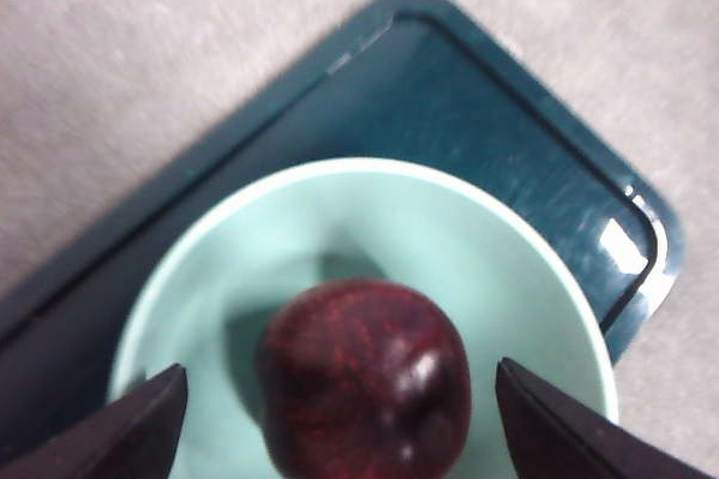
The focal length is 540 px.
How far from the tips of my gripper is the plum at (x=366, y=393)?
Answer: 0.2 in
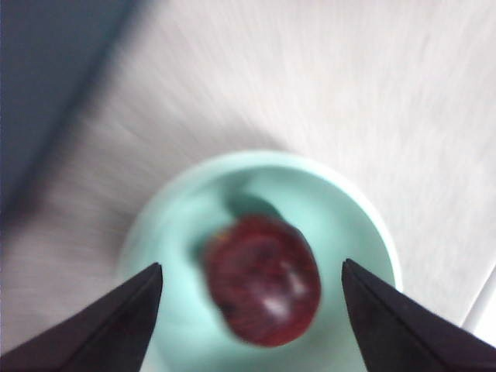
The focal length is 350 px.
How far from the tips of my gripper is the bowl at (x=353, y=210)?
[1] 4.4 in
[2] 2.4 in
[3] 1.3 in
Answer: [2] 2.4 in
